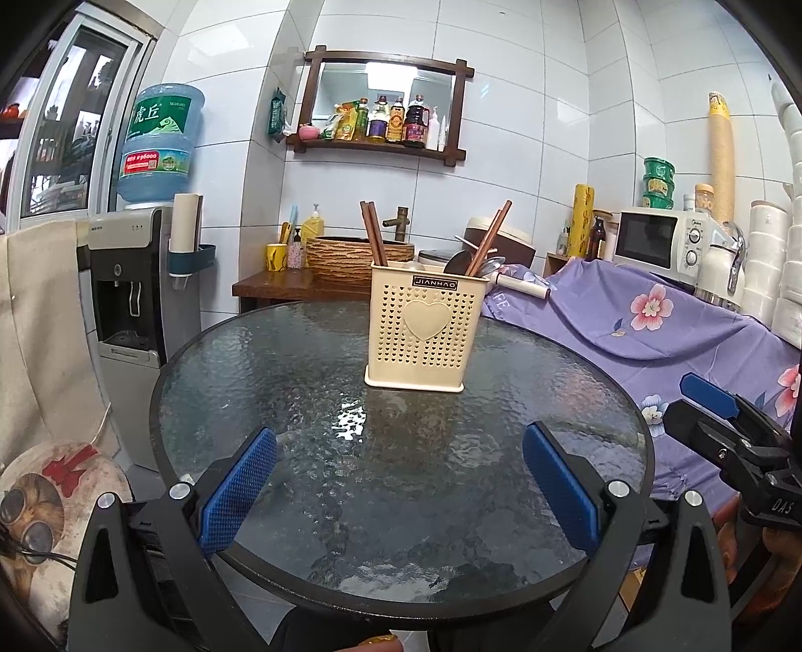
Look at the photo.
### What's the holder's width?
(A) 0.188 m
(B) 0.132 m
B

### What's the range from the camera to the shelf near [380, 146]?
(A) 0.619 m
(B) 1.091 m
B

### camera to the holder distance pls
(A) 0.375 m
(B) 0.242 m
A

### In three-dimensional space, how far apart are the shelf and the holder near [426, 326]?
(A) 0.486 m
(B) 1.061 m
B

